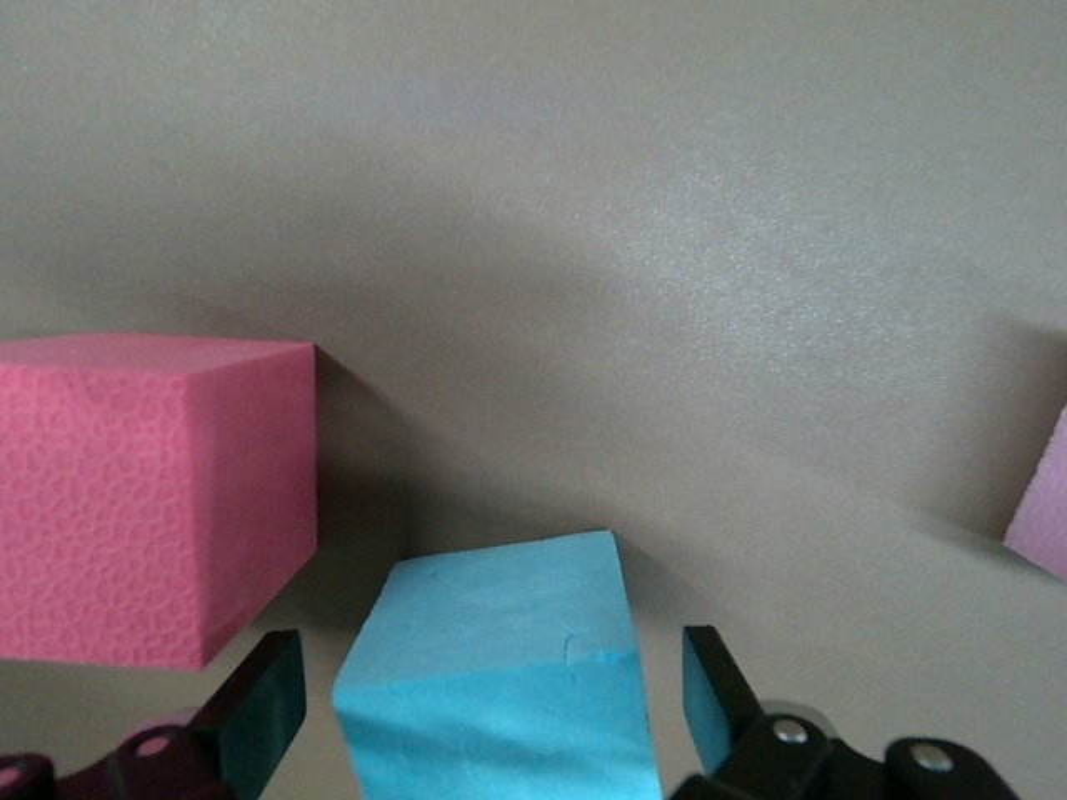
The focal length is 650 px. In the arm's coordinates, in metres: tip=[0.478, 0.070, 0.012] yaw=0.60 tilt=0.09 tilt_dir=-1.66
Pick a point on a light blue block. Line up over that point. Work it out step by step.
Light blue block: pixel (492, 684)
Going straight down, the gripper lands at: (494, 637)
Offset right in the image ≈ 0.004 m
Offset up in the image ≈ 0.015 m (as if seen from straight overhead; perspective puts the point's pixel below the landing spot)
Image right, in the arm's axes = (cos(yaw), sin(yaw)) = (cos(0.60), sin(0.60)) = (0.825, 0.565)
Image up, in the arm's axes = (-sin(yaw), cos(yaw)) = (-0.565, 0.825)
Move = offset right * image right + offset up * image up = 0.004 * (0.825, 0.565) + 0.015 * (-0.565, 0.825) = (-0.005, 0.015) m
Goal = tip + move = (0.478, 0.070) + (-0.005, 0.015) = (0.473, 0.085) m
Distance to move = sqrt((-0.005)^2 + 0.015^2) = 0.016 m
Lined up to begin with (within 0.02 m)? 0.016 < 0.02, so yes
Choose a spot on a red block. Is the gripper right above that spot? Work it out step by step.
Red block: pixel (150, 492)
Going straight down, the gripper lands at: (494, 637)
Offset right in the image ≈ -0.055 m
Offset up in the image ≈ 0.052 m
Image right, in the arm's axes = (cos(yaw), sin(yaw)) = (cos(0.60), sin(0.60)) = (0.825, 0.565)
Image up, in the arm's axes = (-sin(yaw), cos(yaw)) = (-0.565, 0.825)
Move = offset right * image right + offset up * image up = -0.055 * (0.825, 0.565) + 0.052 * (-0.565, 0.825) = (-0.075, 0.012) m
Goal = tip + move = (0.478, 0.070) + (-0.075, 0.012) = (0.403, 0.082) m
Distance to move = sqrt((-0.075)^2 + 0.012^2) = 0.076 m
Lined up (within 0.02 m)? 0.076 >= 0.02, so no
